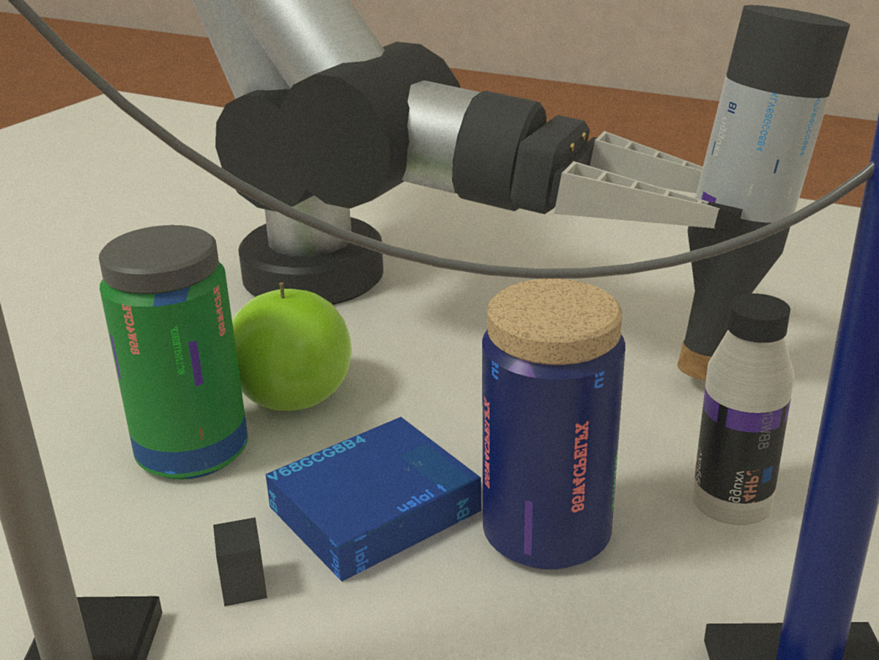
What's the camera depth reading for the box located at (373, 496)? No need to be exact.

Approx. 552 mm

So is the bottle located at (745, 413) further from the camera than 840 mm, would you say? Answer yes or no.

No

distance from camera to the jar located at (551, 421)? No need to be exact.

Approx. 483 mm

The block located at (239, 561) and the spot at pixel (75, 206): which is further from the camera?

The spot at pixel (75, 206)

